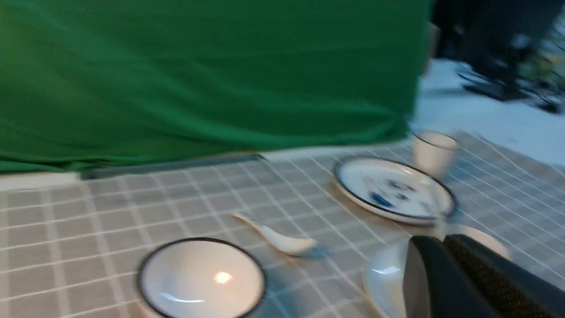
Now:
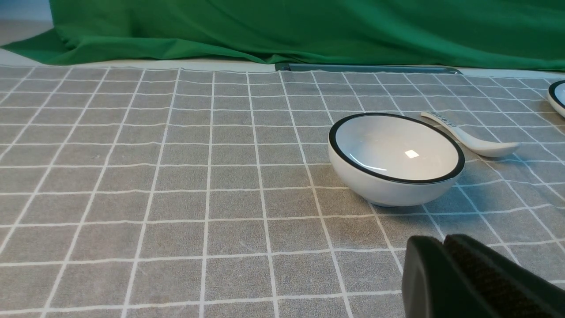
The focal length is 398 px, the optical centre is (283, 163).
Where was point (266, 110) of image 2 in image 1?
[70, 238]
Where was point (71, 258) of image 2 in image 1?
out of view
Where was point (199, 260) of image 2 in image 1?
out of view
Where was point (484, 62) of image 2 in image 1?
[283, 144]
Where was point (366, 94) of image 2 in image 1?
[179, 198]
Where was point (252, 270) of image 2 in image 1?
out of view
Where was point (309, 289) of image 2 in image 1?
out of view
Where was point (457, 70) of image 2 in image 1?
[260, 155]
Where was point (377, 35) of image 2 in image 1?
[184, 133]
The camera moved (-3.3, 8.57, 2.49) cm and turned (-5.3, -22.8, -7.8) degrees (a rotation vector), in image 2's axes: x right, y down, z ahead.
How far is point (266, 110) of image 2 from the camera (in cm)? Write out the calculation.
In image 1: (70, 238)
Lens distortion: small
Corrected for the turn = (70, 238) rotated by (5.3, 22.8, 7.8) degrees = (242, 178)
Shift in y = 178 − 110 = 68 px
Pixels from centre = 178 − 163 = 15 px
Depth = (focal length × move down − pixels from centre × move ahead) / shift = (398 × 8.57 − 15 × 2.49) / 68 = (3410.86 − 37.35) / 68 = 3373.51 / 68 = 49.6 cm
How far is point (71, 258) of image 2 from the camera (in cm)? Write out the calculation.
In image 1: out of view, so can't triangulate
Depth ≈ 29.5 cm
